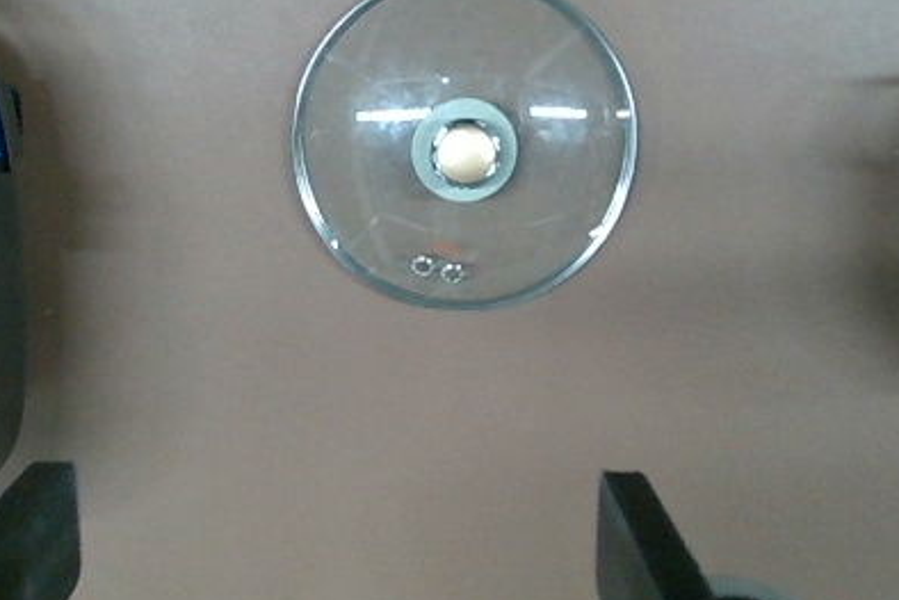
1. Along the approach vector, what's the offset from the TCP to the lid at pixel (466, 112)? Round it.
43 cm
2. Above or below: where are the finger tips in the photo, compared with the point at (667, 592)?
above
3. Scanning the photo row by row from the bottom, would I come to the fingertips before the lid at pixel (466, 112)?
yes
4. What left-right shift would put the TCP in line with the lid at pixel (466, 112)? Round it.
right: 6 cm
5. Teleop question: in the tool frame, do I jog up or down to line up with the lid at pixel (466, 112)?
up
